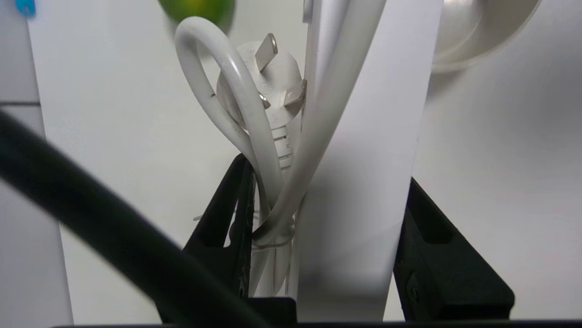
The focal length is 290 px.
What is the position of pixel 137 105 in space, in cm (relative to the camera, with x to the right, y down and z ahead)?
(-16.7, -6.2, 32.3)

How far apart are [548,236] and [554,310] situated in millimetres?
69

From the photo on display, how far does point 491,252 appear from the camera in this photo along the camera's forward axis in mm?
259

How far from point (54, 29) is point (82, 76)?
6.3 cm

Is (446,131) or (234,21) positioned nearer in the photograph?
(446,131)

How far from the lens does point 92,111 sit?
13.45 inches

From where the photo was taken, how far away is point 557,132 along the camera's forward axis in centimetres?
23.0

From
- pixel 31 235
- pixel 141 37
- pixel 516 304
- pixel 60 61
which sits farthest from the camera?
pixel 31 235

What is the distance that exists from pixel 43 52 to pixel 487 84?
0.468 metres

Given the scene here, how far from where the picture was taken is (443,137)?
9.85 inches

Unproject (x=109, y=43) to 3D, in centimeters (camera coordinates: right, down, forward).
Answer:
(-19.5, -12.9, 31.8)

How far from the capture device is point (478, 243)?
26.1 centimetres

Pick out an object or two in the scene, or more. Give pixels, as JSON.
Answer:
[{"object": "strip", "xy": [363, 159]}]

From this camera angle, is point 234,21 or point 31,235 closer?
point 234,21

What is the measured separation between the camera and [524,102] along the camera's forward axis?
0.231m

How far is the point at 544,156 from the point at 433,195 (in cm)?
8.9

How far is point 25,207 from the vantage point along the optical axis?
0.379m

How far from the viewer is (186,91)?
0.304 metres
